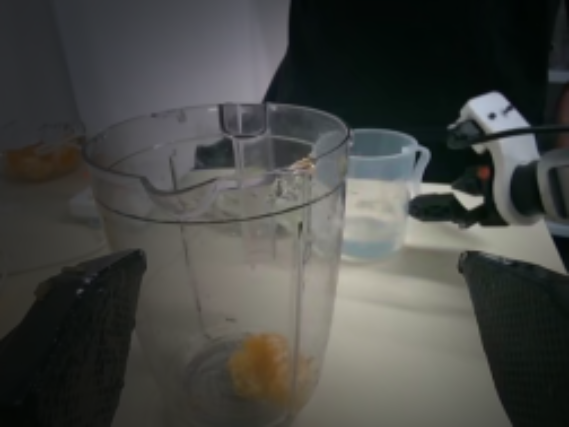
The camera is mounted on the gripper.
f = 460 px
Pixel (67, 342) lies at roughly 0.060 m from the camera.
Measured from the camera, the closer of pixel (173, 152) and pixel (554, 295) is pixel (554, 295).
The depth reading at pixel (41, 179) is 0.659 m.
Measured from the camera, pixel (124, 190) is 0.183 m away.
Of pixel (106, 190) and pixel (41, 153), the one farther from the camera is pixel (41, 153).
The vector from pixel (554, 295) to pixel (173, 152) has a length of 0.227 m.
